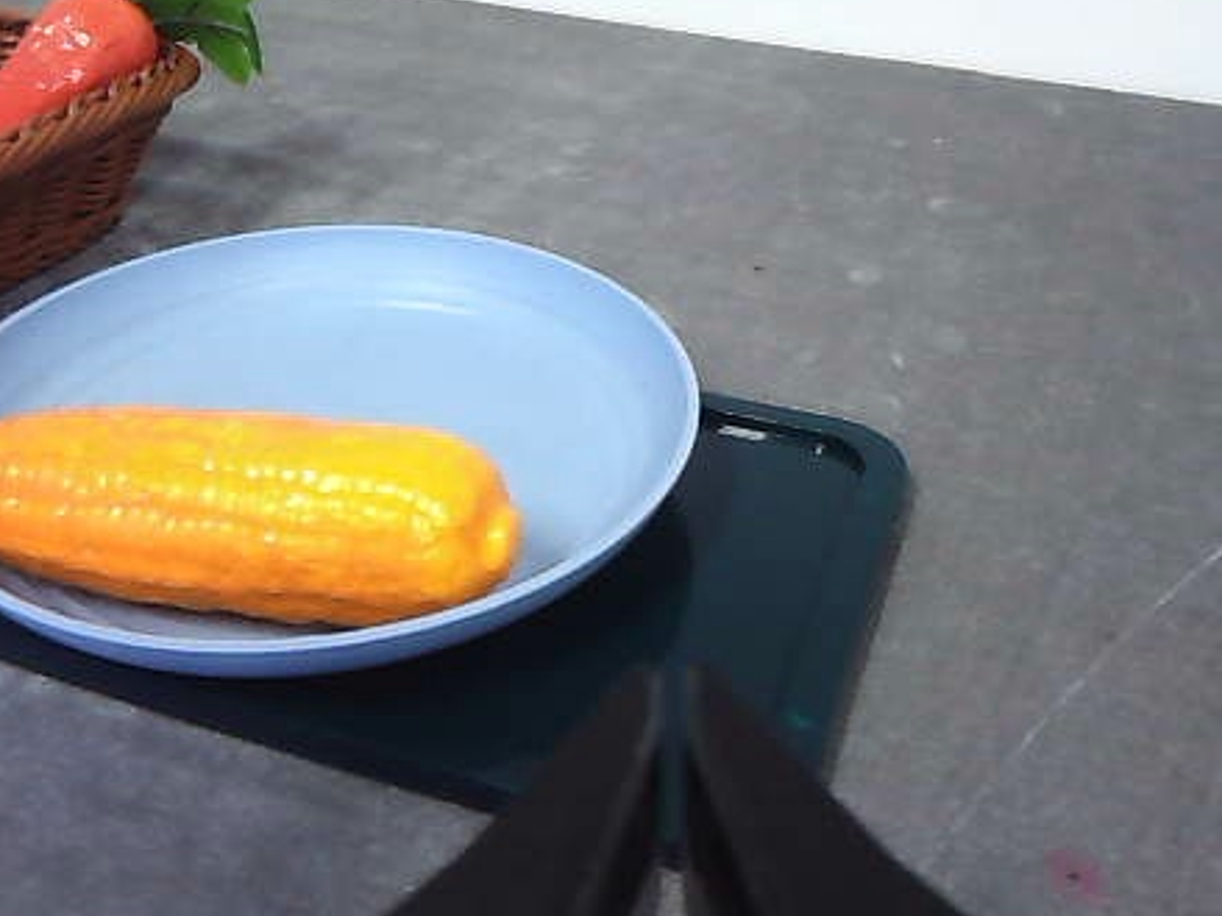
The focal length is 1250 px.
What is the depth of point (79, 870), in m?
0.24
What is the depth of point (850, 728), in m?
0.28
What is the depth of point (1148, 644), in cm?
31.3
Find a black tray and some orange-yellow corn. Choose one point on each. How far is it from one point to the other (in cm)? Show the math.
Black tray: pixel (750, 577), depth ≈ 32.2 cm
Orange-yellow corn: pixel (282, 516), depth ≈ 26.7 cm
Gap in the image plane ≈ 10.5 cm
Depth gap = 32.2 − 26.7 = 5.5 cm
Total distance = √(gap in the image plane² + depth gap²) = √(10.5² + 5.5²) = 11.9 cm
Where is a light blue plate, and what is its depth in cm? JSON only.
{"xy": [496, 341], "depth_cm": 40.3}
